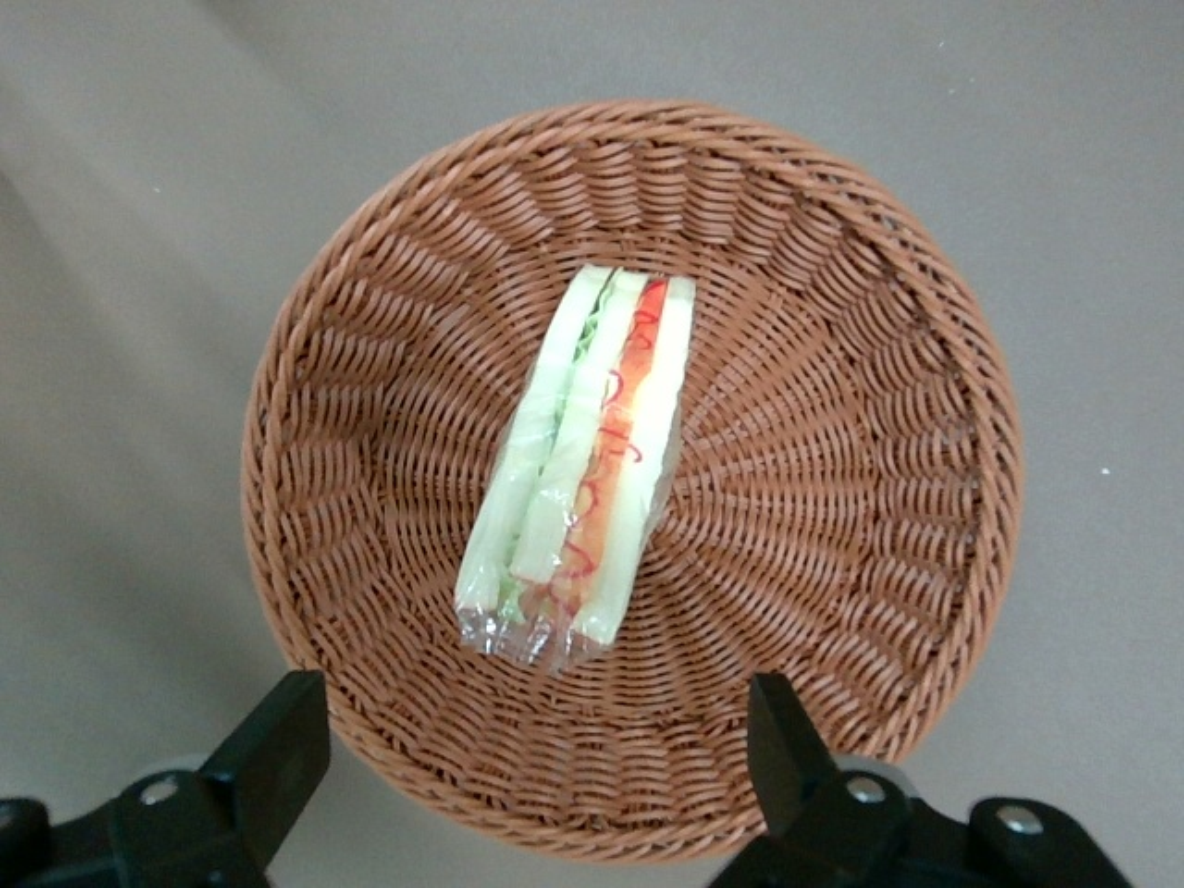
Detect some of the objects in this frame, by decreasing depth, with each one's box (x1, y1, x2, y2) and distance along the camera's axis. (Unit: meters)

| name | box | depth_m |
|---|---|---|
| brown wicker basket | [244, 102, 1021, 860] | 0.302 |
| wrapped sandwich | [455, 266, 694, 668] | 0.216 |

